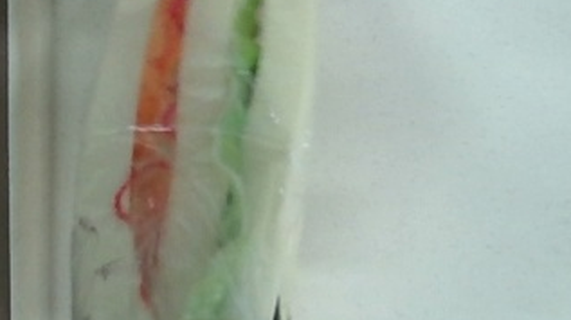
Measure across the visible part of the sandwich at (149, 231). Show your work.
Physical size ≈ 4.1 cm
Edge pixels: (73, 223), (292, 246)
Size in pixels = √((292 - 73)² + (246 - 223)²) = 220 px
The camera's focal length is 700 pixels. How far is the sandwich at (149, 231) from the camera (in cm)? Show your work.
Depth = focal length × physical size / size in pixels = 700 × 4.1 / 220 = 13.0 cm
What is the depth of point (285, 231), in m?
0.13
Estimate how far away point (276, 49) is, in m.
0.15
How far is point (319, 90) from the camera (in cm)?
22.6
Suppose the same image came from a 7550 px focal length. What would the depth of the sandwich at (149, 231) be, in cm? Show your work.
Depth = focal length × physical size / size in pixels = 7550 × 4.1 / 220 = 140.7 cm
